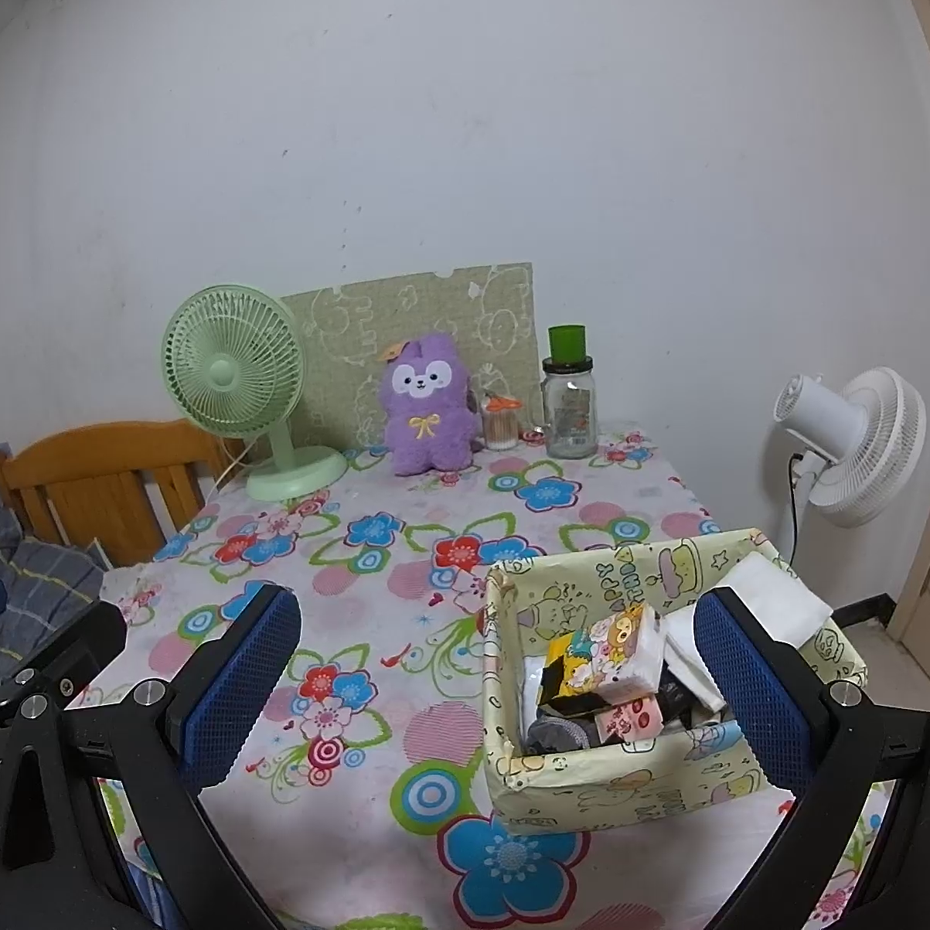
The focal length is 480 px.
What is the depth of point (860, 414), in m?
0.62
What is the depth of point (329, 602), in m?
0.43
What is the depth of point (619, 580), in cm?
30.5
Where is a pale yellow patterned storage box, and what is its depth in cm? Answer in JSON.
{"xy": [624, 784], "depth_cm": 16.7}
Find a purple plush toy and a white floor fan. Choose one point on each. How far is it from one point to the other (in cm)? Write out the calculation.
Purple plush toy: at (427, 409), depth ≈ 67.6 cm
White floor fan: at (848, 444), depth ≈ 62.4 cm
Gap across the image ≈ 67.5 cm
Depth gap = 67.6 − 62.4 = 5.2 cm
Distance = √(gap across the image² + depth gap²) = √(67.5² + 5.2²) = 67.7 cm
